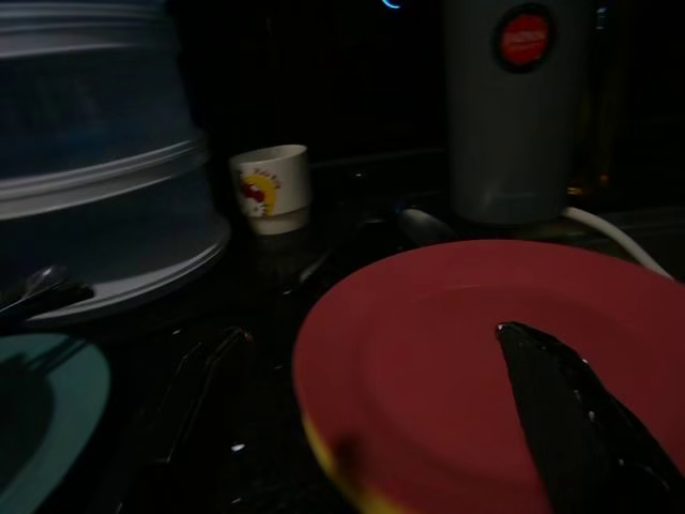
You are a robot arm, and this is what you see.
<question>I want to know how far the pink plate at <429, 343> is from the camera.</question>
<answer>26.3 cm</answer>
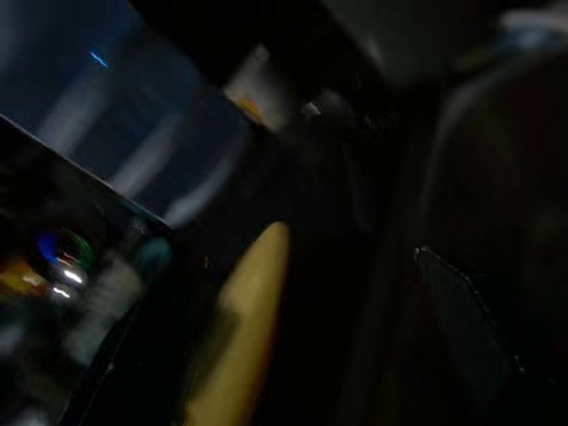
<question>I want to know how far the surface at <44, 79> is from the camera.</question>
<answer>44.3 cm</answer>
